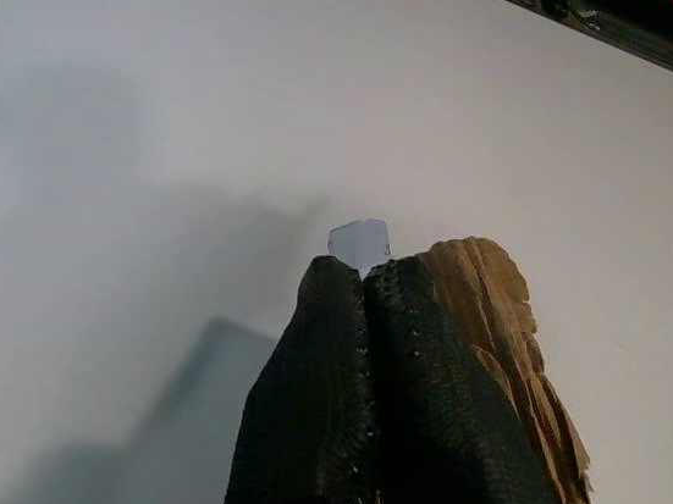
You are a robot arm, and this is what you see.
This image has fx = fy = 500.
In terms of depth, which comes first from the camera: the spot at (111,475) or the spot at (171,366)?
spot at (111,475)
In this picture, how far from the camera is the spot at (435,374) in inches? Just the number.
2.5
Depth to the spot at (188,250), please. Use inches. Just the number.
7.4
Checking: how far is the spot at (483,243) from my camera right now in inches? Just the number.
5.8
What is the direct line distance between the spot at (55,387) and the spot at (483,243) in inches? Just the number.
5.2
